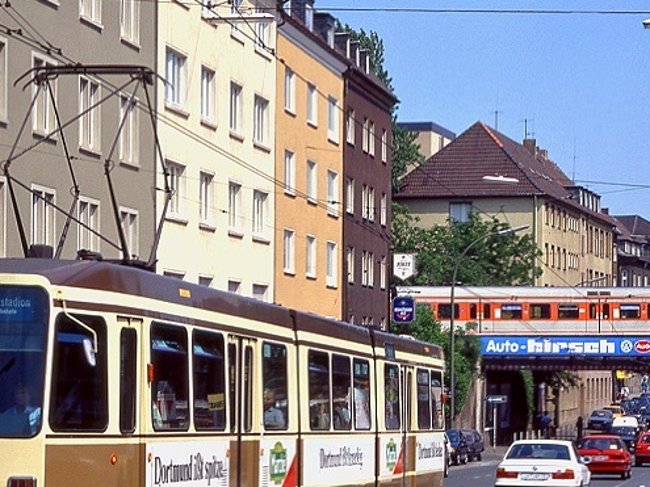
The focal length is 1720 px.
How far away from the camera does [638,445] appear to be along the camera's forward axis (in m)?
69.1

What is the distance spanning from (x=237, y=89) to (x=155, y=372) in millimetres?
36070

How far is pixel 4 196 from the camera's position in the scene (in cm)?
3625

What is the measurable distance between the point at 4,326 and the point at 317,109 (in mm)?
46882

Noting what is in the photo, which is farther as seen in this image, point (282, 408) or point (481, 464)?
point (481, 464)

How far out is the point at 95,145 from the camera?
41.4 meters

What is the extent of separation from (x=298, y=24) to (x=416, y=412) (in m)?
28.2

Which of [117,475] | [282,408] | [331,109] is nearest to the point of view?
[117,475]

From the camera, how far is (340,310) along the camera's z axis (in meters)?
65.0

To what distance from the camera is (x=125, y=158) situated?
142ft

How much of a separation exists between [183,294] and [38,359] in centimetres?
300

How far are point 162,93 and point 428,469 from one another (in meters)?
17.3

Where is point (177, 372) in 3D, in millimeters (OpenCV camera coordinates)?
(-1546, 1353, 18114)

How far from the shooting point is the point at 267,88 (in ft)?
183

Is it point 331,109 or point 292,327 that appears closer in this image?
point 292,327

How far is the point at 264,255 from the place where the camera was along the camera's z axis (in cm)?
5534

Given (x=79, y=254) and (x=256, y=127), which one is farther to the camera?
(x=256, y=127)

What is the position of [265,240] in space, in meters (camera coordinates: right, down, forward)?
(-1.90, -0.08, 55.55)

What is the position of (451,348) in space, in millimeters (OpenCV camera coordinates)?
(5016, 4179, 68423)

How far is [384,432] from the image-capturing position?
28.7m

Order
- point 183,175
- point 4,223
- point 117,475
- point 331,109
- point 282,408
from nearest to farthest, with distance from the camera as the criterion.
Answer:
1. point 117,475
2. point 282,408
3. point 4,223
4. point 183,175
5. point 331,109

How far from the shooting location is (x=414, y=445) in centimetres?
3134

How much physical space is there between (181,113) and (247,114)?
6.51m
